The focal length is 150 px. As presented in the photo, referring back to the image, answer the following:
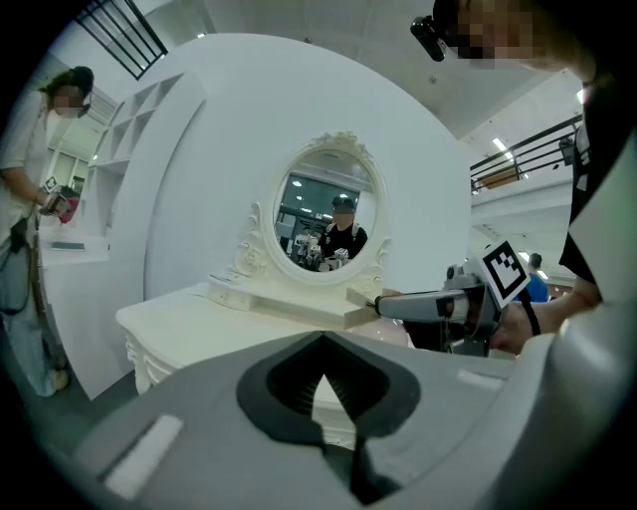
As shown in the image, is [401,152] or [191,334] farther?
[401,152]

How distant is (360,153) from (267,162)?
42.6 cm

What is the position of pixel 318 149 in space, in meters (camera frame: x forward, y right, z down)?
(0.602, -0.006, -0.488)

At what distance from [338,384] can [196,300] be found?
1.919ft

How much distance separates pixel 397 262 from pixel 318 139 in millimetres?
665

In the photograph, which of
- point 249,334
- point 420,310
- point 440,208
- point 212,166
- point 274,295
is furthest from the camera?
point 440,208

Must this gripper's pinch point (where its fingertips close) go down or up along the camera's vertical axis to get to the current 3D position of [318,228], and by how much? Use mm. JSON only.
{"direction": "up", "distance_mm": 177}

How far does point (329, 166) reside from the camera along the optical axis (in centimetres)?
63.5

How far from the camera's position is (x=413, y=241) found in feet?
2.151

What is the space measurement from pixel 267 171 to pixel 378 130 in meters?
0.600

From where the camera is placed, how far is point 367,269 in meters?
0.624

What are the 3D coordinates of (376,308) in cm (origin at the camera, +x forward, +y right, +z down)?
(17.3, 6.9, 6.4)

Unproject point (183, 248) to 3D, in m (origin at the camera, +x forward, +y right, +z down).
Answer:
(0.603, -0.688, -0.041)

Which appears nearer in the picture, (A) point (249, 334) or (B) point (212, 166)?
(A) point (249, 334)

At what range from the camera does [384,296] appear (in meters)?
0.175

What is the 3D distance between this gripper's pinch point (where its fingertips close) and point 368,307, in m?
0.087

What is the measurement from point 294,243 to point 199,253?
18.43 inches

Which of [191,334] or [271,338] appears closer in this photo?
[191,334]

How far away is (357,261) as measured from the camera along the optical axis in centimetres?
63.3

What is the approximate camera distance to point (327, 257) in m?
0.657

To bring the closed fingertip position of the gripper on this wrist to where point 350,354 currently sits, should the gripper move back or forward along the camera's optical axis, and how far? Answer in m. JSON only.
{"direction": "back", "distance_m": 0.038}

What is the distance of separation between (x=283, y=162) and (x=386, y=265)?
2.101ft

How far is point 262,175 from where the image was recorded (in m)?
0.601

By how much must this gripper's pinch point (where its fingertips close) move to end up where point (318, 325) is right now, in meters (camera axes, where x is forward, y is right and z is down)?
(0.442, -0.017, 0.213)

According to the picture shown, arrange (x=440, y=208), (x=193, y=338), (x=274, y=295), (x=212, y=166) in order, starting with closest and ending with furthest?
(x=193, y=338), (x=274, y=295), (x=212, y=166), (x=440, y=208)

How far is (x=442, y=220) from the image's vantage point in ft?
2.220

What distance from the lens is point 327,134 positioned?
22.29 inches
